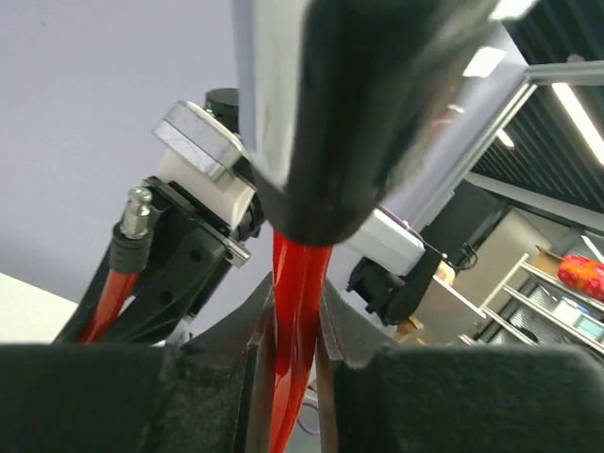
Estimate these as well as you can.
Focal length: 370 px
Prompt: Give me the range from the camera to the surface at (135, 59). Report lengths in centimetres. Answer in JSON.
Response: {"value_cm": 60.1}

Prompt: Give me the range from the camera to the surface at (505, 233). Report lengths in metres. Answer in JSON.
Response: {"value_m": 3.881}

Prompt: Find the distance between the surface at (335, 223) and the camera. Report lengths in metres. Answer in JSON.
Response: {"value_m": 0.074}

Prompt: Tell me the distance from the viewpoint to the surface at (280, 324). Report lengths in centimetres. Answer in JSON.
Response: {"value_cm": 10.7}

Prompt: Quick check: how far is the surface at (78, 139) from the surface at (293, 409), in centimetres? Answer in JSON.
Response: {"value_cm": 66.2}

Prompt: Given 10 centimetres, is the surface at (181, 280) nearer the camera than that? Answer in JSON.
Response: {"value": false}

